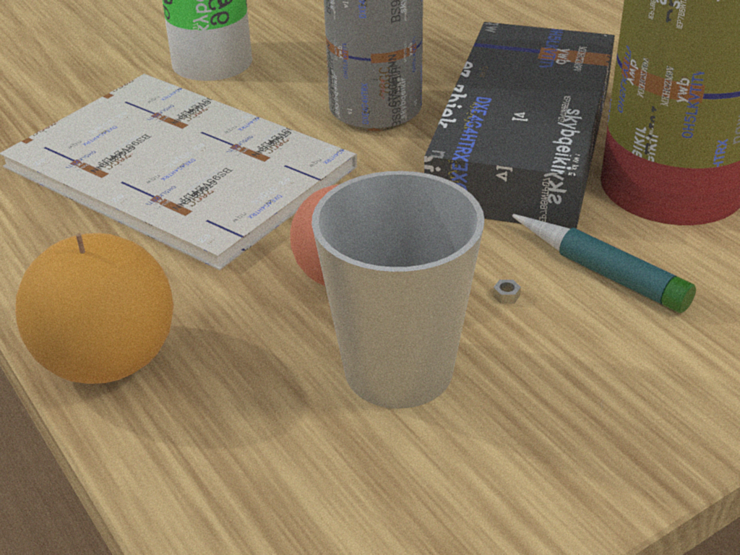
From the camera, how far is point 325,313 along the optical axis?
22.94 inches

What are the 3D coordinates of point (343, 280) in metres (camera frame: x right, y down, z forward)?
(-0.012, 0.001, 0.475)

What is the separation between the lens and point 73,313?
1.635 feet

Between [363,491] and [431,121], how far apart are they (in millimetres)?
326

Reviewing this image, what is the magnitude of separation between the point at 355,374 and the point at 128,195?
217mm

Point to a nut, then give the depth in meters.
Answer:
[506,291], 0.593 meters

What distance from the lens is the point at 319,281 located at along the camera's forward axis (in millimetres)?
581

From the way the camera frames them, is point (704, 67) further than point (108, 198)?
No

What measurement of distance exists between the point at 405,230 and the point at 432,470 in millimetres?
118

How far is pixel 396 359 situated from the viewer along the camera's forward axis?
499 mm

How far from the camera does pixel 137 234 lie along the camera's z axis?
2.108ft

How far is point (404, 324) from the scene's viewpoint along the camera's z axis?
18.97 inches

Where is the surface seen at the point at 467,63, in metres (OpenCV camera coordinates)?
(0.064, -0.141, 0.717)

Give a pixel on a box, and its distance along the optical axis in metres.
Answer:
(525, 121), 0.657 metres

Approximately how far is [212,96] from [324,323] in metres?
0.263

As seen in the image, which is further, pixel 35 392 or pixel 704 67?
pixel 704 67

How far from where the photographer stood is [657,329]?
1.860 ft

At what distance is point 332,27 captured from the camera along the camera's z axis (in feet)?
2.267

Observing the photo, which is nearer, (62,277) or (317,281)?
(62,277)
